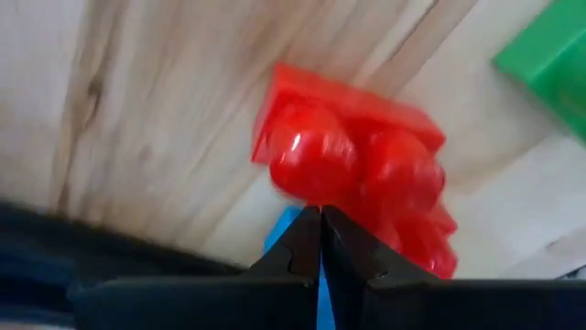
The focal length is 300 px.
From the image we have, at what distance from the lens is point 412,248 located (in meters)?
0.113

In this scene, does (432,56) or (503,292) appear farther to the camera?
(432,56)

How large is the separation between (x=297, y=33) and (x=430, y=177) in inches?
2.53

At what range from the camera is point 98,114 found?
0.107 m

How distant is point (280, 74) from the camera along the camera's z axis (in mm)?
96

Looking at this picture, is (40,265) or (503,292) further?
(40,265)

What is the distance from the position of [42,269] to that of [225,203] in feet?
0.293

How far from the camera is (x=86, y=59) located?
95 mm

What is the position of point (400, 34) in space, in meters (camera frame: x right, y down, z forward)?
(0.035, -0.044, 0.098)

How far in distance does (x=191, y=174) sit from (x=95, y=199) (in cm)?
4.7

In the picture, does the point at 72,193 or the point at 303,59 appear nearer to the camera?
the point at 303,59

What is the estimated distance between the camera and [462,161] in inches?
5.43

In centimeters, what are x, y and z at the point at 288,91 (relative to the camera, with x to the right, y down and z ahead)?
(-0.2, -2.4, 9.2)

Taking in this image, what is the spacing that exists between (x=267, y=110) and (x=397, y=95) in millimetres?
51

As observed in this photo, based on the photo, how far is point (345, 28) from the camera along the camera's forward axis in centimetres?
9.5

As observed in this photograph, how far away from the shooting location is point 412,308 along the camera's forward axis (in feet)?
0.135

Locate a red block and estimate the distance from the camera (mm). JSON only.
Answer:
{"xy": [352, 174], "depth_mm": 95}

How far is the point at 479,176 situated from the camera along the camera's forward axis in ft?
0.477
